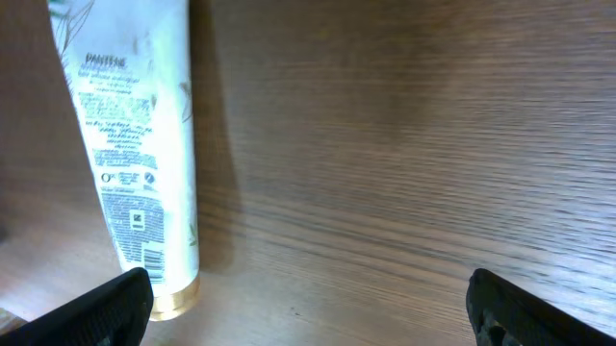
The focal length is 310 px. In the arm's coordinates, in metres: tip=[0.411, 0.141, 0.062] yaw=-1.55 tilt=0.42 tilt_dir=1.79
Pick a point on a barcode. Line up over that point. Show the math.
Barcode: at (152, 259)
Where the gripper would land: (364, 179)
Error right in the image ~ -0.120 m
Error up in the image ~ -0.068 m
Image right, in the arm's axes = (cos(yaw), sin(yaw)) = (cos(-1.55), sin(-1.55)) = (0.021, -1.000)
Image up, in the arm's axes = (-sin(yaw), cos(yaw)) = (1.000, 0.021)
Move = error right * image right + error up * image up = -0.120 * (0.021, -1.000) + (-0.068) * (1.000, 0.021) = (-0.071, 0.119) m
New position = tip + move = (0.411, 0.141) + (-0.071, 0.119) = (0.340, 0.260) m
Length of the move = sqrt((-0.071)**2 + 0.119**2) = 0.139 m
Lined up to begin with (within 0.02 m)? 0.139 >= 0.02, so no
